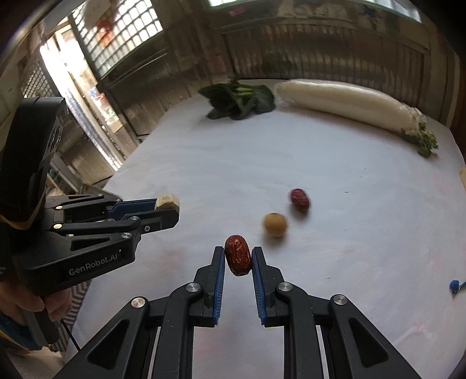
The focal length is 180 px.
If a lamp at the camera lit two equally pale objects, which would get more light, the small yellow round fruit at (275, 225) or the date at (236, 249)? the date
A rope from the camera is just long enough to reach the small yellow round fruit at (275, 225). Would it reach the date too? yes
